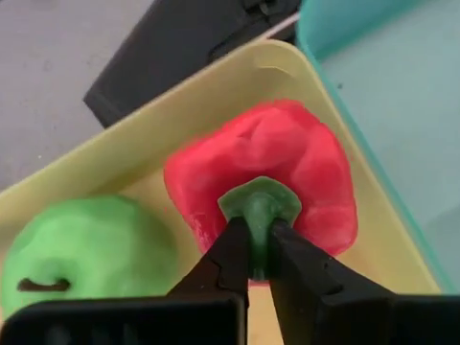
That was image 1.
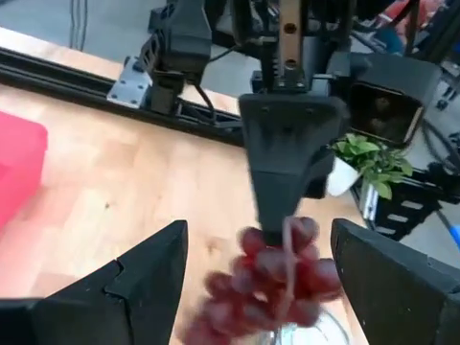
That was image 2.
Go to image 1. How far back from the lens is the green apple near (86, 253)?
The estimated depth of the green apple near (86, 253) from the camera is 5 inches.

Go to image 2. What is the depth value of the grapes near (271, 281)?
The depth of the grapes near (271, 281) is 6 inches.

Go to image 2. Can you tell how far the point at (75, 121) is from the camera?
The picture puts the point at (75, 121) at a depth of 18 inches.

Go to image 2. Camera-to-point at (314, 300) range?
The distance between the camera and the point at (314, 300) comes out to 5 inches.

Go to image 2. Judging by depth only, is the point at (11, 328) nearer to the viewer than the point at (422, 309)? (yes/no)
yes

